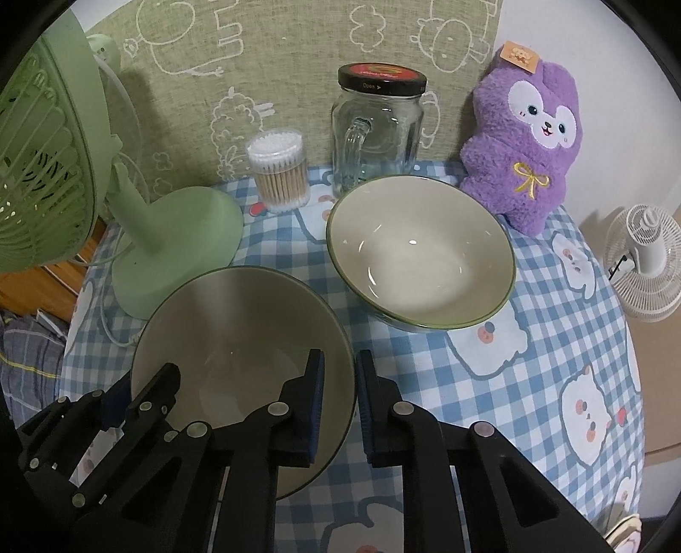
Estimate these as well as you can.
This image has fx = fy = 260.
distance from camera to the spot at column 319, row 204? Use centimetres. Just the number.
26.3

The spot at column 493, row 207 — depth? Use centimetres. Just the number.
23.6

Find the depth of the spot at column 244, row 146. Use centimetres. Just the number.
25.6

Distance from the spot at column 493, row 207 to the spot at column 182, row 251? Use centimetres. Just the number.
31.9

What is the depth value of the spot at column 394, row 192? Use centimetres. Just the number.
18.6

Depth to the spot at column 348, row 257, please. Use centimetres. Just the number.
16.3

More than 40 cm between the camera and the spot at column 182, row 251? Reply YES or NO.
NO.

Where along the depth axis is the spot at column 553, row 365, counting from the camera? Use centimetres. Just the number.
17.2

